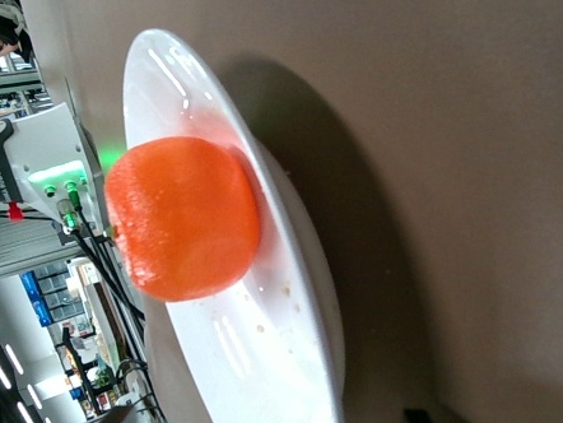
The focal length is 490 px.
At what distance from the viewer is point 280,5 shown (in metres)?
0.157

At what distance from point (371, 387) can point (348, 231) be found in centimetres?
5.9

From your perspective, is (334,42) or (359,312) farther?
(359,312)

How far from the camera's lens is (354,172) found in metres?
0.144

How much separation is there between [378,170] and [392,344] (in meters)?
0.055

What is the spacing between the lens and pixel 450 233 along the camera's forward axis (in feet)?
0.376

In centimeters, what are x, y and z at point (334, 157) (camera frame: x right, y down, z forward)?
(1.6, -1.6, 15.2)

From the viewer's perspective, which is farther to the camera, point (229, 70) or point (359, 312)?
point (229, 70)

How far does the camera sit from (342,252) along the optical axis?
16.3cm

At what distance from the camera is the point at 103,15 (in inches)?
15.75

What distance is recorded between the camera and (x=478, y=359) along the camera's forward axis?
4.59 inches

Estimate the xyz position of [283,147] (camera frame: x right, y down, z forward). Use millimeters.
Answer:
(1, -23, 181)

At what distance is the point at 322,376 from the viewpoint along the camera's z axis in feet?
0.393

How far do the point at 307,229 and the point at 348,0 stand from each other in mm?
62

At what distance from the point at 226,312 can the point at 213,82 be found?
0.165m

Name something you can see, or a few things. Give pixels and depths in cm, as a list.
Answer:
- orange (181, 221): 19.1 cm
- plate (277, 357): 22.8 cm

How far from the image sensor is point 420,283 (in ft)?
0.425

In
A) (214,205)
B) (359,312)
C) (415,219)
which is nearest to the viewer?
(415,219)
